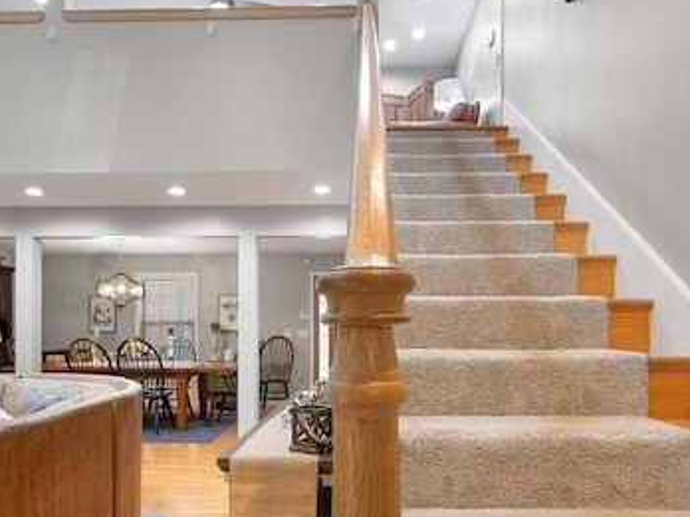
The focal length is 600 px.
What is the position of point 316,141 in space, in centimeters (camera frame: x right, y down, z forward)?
(-19, -75, 408)

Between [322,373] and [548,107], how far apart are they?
21.4 feet

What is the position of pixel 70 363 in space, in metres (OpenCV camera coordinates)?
(-3.18, 1.24, 6.92)

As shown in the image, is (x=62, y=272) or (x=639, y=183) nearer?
(x=639, y=183)

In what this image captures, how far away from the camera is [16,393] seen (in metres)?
3.86

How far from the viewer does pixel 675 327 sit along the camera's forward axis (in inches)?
74.4

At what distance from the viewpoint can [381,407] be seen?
1.88ft

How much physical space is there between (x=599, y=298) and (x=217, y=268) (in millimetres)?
8451

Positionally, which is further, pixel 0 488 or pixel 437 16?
pixel 437 16

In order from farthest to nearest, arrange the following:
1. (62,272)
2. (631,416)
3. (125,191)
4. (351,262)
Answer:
(62,272), (125,191), (631,416), (351,262)

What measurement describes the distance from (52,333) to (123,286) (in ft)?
10.9

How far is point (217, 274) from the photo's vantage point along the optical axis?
32.7ft

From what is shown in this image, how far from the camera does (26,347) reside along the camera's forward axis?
18.5 feet

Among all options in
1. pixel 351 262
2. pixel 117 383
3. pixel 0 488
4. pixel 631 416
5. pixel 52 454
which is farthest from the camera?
pixel 117 383

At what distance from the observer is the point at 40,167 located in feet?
13.5

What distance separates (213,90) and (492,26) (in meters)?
2.89

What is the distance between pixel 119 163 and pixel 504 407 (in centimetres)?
325

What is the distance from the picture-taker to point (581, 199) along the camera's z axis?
269 centimetres

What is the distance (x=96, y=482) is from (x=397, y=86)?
23.0ft

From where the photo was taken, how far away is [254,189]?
194 inches

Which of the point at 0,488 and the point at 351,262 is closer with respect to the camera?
the point at 351,262

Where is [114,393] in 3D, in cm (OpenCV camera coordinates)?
(-121, 72, 311)

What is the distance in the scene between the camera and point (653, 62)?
214cm
